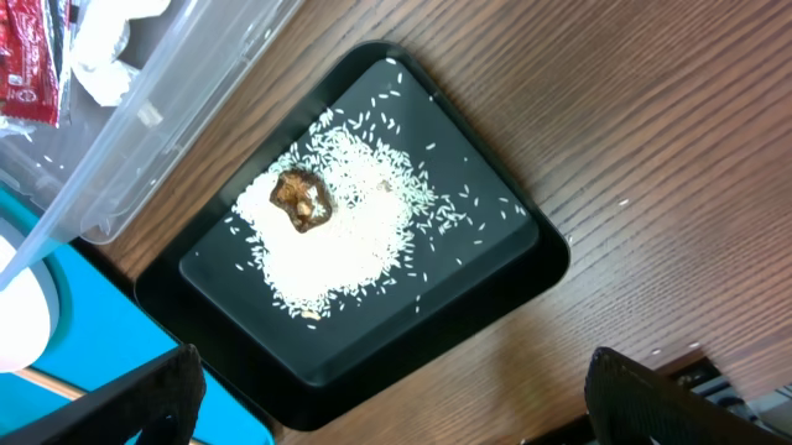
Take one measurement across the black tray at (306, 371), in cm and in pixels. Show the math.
Real span: about 19.7 cm
Edges: (250, 157), (449, 347)
Span in the image = sqrt((449 - 250)^2 + (347 - 157)^2) = 275 px
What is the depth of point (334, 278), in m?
0.315
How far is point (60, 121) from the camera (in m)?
0.250
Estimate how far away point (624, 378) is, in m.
0.080
